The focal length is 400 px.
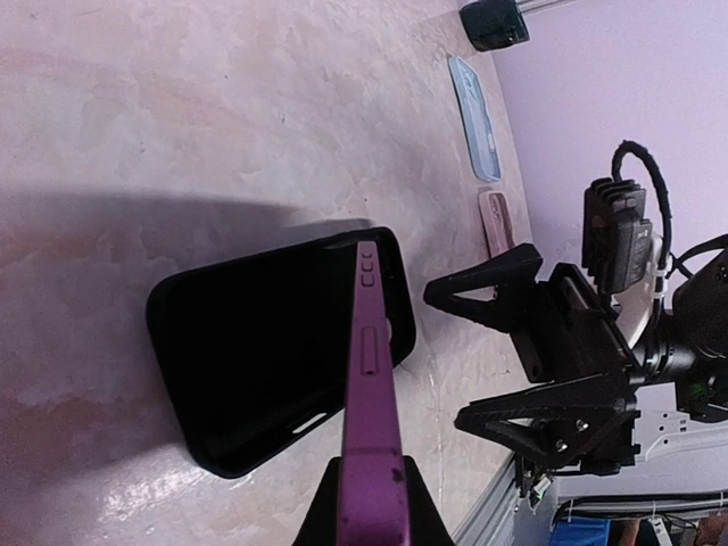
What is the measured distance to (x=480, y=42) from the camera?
1.712ft

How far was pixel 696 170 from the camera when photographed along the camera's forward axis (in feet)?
1.671

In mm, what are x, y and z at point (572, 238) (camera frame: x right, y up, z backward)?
(372, 64, -654)

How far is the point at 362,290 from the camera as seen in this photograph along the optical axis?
119 mm

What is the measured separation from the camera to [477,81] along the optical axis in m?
0.463

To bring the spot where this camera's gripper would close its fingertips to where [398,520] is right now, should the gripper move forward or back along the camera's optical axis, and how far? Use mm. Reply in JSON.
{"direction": "back", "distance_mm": 36}

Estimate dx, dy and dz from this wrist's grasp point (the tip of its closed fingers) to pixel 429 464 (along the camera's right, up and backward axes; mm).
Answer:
(44, -83, -164)

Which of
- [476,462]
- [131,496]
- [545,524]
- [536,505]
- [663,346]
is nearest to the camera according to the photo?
[131,496]

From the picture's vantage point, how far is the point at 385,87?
275 millimetres

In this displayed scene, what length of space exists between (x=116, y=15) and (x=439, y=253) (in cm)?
26.6

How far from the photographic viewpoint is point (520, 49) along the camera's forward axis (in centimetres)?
68.0

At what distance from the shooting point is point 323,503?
0.233 feet

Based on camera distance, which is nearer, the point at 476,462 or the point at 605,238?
the point at 605,238

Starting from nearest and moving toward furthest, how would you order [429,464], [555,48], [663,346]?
[663,346]
[429,464]
[555,48]

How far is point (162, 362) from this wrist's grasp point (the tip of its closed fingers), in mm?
76

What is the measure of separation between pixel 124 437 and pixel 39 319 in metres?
0.046

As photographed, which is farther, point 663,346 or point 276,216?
point 663,346

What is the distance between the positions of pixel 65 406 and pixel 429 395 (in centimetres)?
22.7

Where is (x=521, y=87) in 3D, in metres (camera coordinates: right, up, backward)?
(0.305, 0.364, -0.686)

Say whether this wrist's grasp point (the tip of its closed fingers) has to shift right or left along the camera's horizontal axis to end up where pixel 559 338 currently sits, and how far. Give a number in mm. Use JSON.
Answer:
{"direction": "right", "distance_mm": 114}

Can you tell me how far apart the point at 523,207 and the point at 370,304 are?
567 millimetres

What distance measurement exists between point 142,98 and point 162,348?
0.297 ft

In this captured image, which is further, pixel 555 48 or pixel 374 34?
pixel 555 48

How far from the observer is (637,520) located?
0.546 metres

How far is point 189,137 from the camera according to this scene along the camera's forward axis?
140mm

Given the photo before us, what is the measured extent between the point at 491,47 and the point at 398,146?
1.289 feet

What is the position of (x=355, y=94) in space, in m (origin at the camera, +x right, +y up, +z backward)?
(-0.006, 0.114, -0.240)
